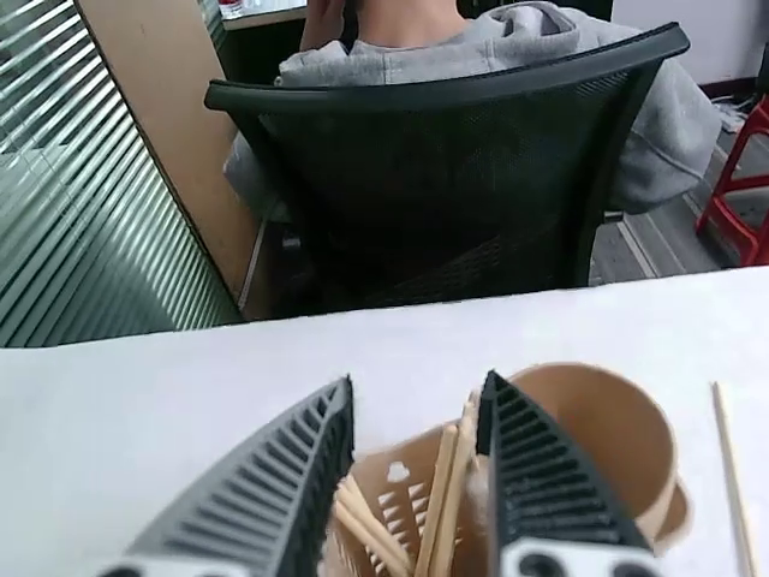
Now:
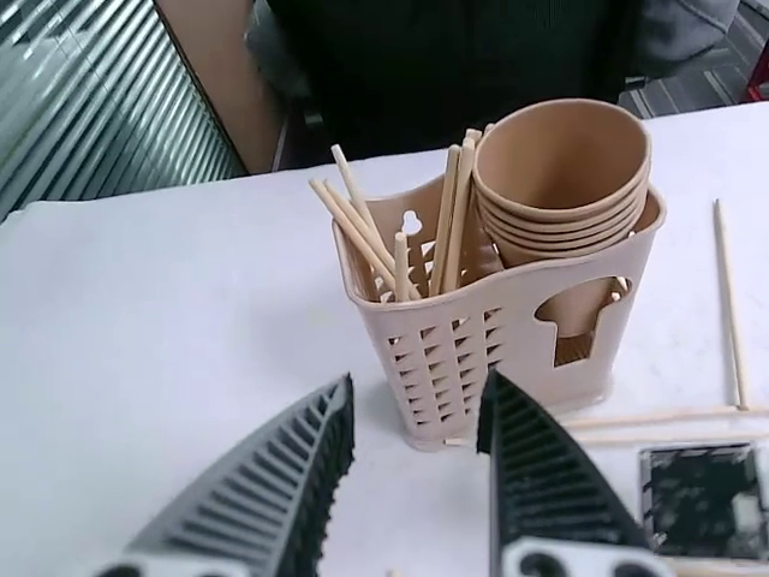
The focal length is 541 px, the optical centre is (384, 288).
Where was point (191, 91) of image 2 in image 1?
[168, 203]
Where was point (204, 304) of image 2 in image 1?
[161, 490]
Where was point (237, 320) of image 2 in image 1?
hidden
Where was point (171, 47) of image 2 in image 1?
[149, 163]
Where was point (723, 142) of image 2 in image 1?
[716, 316]
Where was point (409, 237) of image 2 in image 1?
[395, 486]
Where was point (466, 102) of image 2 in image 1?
[448, 238]
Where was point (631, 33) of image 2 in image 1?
[609, 176]
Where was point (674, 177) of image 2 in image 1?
[669, 356]
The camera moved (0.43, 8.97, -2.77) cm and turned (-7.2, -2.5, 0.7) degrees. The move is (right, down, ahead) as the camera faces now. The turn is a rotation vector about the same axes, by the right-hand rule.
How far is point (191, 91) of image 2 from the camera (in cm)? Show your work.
Same point in image 1: (168, 203)
Lens distortion: small
Corrected for the turn = (168, 203) rotated by (7.2, 2.5, -0.7) degrees = (188, 136)
Shift in y = 136 − 91 = 45 px
Pixels from centre = 136 − 288 = -152 px
Depth = (focal length × move down − pixels from centre × move ahead) ÷ shift = (541 × 8.97 − (-152) × (-2.77)) ÷ 45 = (4852.77 − 421.04) ÷ 45 = 4431.73 ÷ 45 = 98.5 cm
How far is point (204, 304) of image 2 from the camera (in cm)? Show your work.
Same point in image 1: (161, 490)
Lens distortion: small
Corrected for the turn = (161, 490) rotated by (7.2, 2.5, -0.7) degrees = (198, 415)
Shift in y = 415 − 304 = 111 px
Pixels from centre = 415 − 288 = 127 px
Depth = (focal length × move down − pixels from centre × move ahead) ÷ shift = (541 × 8.97 − 127 × (-2.77)) ÷ 111 = (4852.77 − (-351.79)) ÷ 111 = 5204.56 ÷ 111 = 46.9 cm
